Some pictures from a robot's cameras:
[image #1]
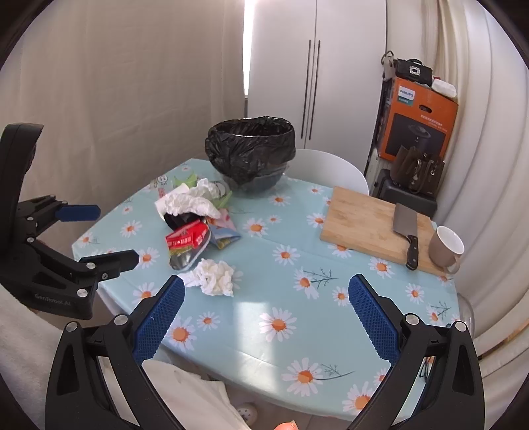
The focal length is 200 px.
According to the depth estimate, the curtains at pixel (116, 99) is 53.6 cm from the camera.
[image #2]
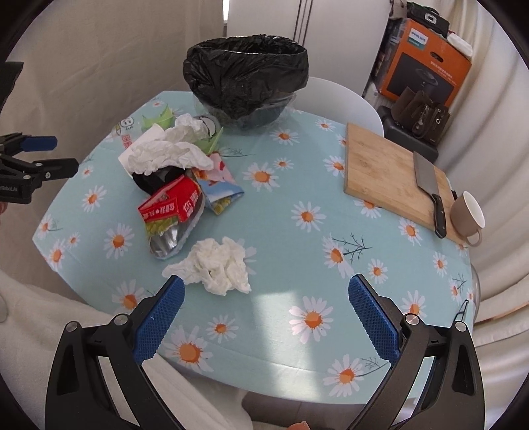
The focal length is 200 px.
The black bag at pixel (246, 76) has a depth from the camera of 26.8 cm.
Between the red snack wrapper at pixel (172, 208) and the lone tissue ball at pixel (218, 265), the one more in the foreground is the lone tissue ball.
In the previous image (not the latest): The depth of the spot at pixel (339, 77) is 108.1 cm.
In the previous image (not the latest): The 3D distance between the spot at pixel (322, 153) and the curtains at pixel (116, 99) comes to 85.1 cm.
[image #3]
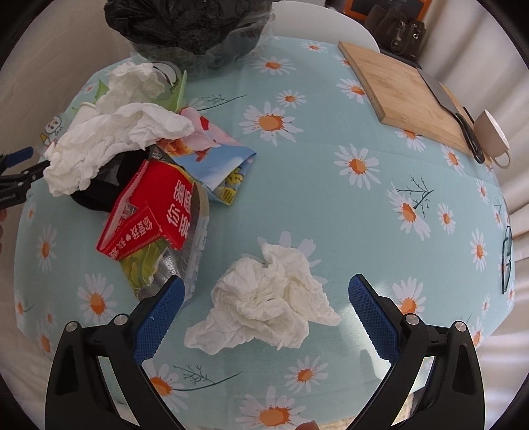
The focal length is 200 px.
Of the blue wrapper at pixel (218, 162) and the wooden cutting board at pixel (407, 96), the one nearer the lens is the blue wrapper.
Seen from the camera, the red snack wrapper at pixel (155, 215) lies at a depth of 13.4 cm.
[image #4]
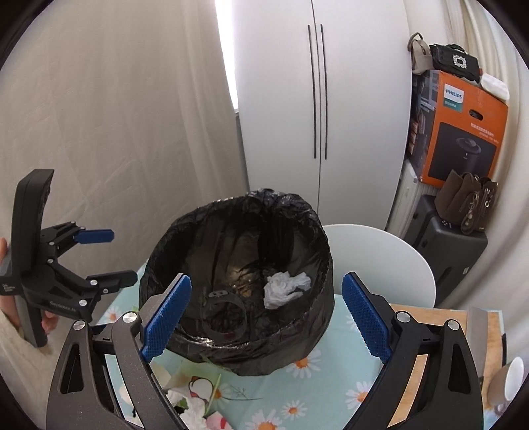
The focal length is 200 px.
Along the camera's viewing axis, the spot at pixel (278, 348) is 16.1 cm out.
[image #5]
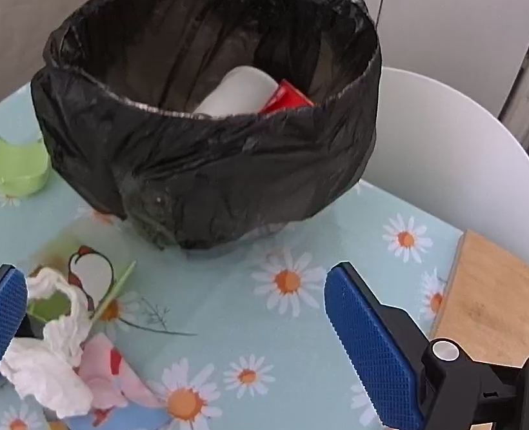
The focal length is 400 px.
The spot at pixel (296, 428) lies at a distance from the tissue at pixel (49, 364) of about 18.5 cm.
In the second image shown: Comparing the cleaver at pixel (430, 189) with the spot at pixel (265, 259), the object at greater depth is the cleaver at pixel (430, 189).
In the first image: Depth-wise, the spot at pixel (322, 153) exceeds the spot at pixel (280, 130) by 11.9 cm.
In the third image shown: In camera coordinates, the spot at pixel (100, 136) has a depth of 10.7 cm.
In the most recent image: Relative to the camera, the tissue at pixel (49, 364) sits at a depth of 22.3 cm.
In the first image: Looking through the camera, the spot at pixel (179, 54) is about 70.1 cm away.
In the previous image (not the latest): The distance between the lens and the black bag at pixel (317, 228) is 25.9 cm.
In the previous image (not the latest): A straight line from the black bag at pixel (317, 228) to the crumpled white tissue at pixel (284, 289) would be 12.3 cm long.
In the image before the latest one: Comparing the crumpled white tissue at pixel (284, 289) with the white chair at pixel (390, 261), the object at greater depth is the white chair.
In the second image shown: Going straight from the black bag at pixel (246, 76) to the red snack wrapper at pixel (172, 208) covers 23.7 cm.
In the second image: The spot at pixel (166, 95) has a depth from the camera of 50.5 cm.
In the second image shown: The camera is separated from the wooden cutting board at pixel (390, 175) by 37.0 cm.
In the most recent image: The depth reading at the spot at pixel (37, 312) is 26.5 cm.
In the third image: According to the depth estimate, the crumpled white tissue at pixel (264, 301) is 11.7 cm from the camera.
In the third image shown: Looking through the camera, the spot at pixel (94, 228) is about 16.0 cm away.
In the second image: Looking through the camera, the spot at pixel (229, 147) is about 38.1 cm away.
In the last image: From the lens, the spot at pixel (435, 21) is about 104.7 cm away.
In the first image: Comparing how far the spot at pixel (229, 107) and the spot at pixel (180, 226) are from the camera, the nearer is the spot at pixel (180, 226).
